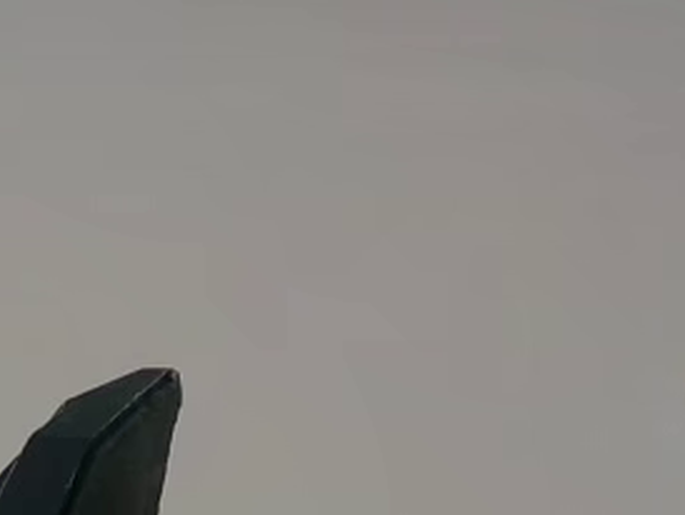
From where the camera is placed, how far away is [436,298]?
262mm

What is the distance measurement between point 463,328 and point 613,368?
0.126 ft

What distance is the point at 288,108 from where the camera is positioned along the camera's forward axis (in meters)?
0.38

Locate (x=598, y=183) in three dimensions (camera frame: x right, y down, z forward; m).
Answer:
(0.081, -0.023, 0.315)

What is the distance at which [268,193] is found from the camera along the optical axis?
31.9 centimetres

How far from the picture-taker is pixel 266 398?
228 millimetres

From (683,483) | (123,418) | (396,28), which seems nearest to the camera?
(123,418)

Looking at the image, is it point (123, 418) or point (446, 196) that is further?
point (446, 196)

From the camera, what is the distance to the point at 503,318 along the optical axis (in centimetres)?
25.2

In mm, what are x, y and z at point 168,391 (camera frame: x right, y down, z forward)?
(-20, 16, 115)

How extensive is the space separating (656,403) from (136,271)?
0.15m

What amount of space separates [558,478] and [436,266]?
0.292 feet

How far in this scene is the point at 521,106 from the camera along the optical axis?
372 millimetres

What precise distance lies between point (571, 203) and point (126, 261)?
13.6cm

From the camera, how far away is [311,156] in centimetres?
34.3

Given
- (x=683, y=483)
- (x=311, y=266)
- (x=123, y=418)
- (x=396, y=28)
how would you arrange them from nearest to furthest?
(x=123, y=418)
(x=683, y=483)
(x=311, y=266)
(x=396, y=28)

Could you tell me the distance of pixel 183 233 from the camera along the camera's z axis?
0.984ft

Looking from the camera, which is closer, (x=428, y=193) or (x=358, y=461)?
(x=358, y=461)

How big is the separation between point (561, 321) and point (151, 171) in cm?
15.7

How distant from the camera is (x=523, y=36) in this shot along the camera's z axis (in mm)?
443

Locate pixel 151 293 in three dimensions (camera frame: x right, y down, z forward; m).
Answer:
(-0.053, 0.010, 0.270)

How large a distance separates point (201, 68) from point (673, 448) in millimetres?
282

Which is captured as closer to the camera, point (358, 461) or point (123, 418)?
point (123, 418)
